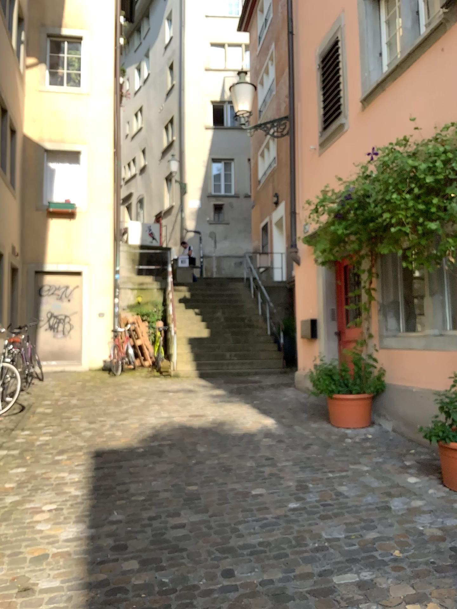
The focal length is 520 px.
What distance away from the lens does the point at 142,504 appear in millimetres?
3475

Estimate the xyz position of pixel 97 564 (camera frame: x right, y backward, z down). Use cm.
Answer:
(-69, -271, 137)

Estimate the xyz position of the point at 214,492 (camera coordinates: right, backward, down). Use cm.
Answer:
(-11, -367, 135)

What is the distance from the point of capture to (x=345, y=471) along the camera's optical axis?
158 inches

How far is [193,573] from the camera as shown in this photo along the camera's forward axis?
2604 mm

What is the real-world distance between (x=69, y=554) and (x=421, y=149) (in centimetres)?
382

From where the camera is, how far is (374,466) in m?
4.11

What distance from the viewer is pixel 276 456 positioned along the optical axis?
4.45m

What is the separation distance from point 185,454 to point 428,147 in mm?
3293

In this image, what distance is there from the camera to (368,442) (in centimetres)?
474

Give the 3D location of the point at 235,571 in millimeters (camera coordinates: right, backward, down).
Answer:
(31, -2619, 1362)

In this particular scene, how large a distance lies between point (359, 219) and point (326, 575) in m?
3.26

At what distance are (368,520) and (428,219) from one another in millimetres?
2344

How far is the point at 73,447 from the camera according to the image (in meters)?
4.84

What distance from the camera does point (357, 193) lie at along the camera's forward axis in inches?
190

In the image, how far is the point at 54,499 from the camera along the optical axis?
3.57m
